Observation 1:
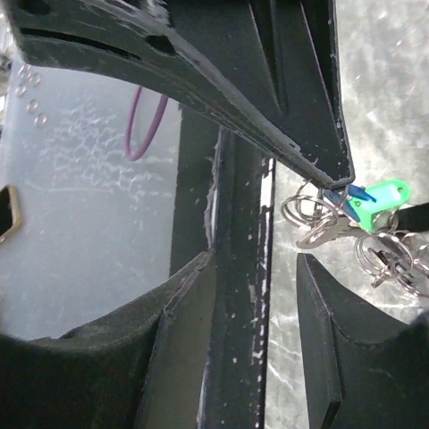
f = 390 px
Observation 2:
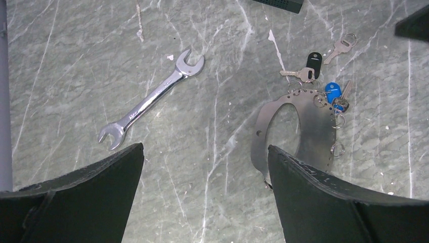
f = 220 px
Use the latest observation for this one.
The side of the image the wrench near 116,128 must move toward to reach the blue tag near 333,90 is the right.
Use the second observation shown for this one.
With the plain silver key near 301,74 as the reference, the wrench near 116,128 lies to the left in the picture.
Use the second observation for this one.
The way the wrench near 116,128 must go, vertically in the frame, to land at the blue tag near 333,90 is up.
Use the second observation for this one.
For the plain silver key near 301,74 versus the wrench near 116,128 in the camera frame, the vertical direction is up.
